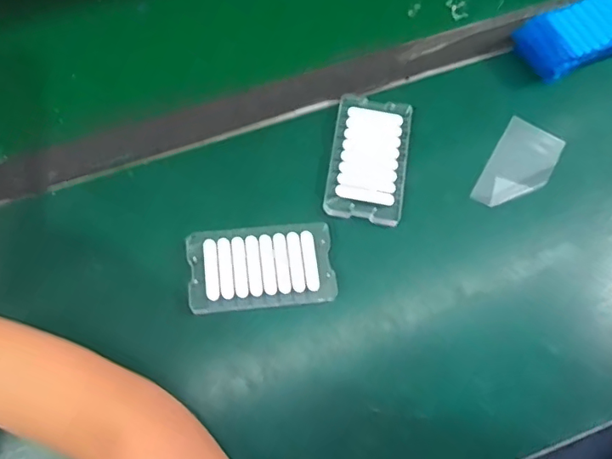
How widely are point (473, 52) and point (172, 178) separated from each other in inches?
12.99

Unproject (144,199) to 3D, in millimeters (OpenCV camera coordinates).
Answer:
(-149, -28, 464)

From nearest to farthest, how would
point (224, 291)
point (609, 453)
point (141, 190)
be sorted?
1. point (224, 291)
2. point (141, 190)
3. point (609, 453)

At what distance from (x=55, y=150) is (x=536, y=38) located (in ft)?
1.57

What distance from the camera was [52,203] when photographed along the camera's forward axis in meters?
0.45

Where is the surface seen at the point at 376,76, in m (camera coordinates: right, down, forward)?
(0.069, -0.152, 0.524)

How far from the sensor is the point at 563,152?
52.2 centimetres

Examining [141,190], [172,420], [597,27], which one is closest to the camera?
[172,420]

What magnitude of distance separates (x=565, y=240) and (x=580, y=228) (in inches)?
0.72

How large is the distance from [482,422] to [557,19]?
390mm

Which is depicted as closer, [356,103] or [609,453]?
[356,103]

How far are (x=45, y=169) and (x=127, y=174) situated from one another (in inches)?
2.91

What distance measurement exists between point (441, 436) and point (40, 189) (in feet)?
1.32

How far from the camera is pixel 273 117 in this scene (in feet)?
1.64

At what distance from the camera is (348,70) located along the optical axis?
1.734 feet

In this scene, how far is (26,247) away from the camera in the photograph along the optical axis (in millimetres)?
443

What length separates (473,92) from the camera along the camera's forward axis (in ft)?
1.76

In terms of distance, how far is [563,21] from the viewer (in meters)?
0.53

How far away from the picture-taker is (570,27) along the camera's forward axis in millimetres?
527

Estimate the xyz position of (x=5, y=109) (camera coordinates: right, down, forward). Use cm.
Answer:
(-29.0, -11.6, 47.8)

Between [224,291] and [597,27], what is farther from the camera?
[597,27]

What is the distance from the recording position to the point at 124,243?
46.4 cm
